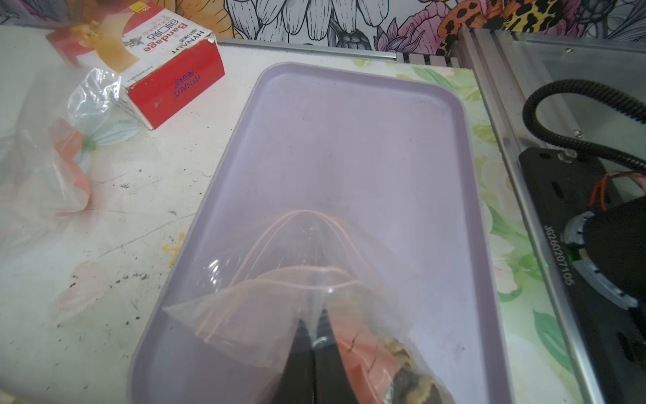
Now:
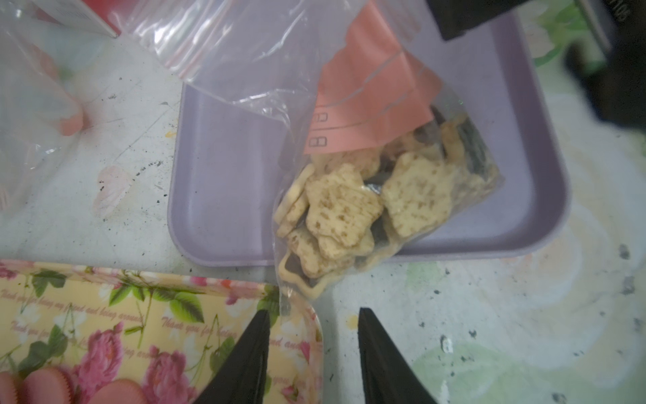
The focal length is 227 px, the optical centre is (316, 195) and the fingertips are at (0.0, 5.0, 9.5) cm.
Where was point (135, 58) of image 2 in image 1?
[162, 156]
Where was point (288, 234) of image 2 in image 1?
out of view
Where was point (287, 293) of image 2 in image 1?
out of view
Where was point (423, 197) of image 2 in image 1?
out of view
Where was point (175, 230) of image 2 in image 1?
[134, 378]
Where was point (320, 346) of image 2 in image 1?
out of view
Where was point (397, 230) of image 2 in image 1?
out of view
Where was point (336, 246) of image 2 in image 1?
out of view
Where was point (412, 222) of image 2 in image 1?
out of view
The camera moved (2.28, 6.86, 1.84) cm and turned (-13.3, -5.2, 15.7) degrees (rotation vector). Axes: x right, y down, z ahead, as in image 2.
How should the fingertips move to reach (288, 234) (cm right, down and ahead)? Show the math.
Match in image 1: out of view, so can't triangulate
Depth by eye ≈ 11.1 cm
Right of the camera = (x - centre x) × depth / focal length = (288 - 316) × 11.1 / 227 = -1.4 cm
Down from the camera = (y - centre y) × depth / focal length = (234 - 195) × 11.1 / 227 = 1.9 cm
Offset = (right, down, depth) - fingertips = (-1.4, 1.9, 11.1) - (0.0, 5.0, 9.5) = (-1.4, -3.1, 1.6) cm
Between the fingers? no
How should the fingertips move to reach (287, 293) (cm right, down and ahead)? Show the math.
Match in image 1: out of view, so can't triangulate
Depth by eye ≈ 12.1 cm
Right of the camera ≈ -1.5 cm
Down from the camera ≈ 4.9 cm
Offset = (right, down, depth) - fingertips = (-1.5, 4.9, 12.1) - (0.0, 5.0, 9.5) = (-1.5, -0.1, 2.6) cm
Between the fingers? no
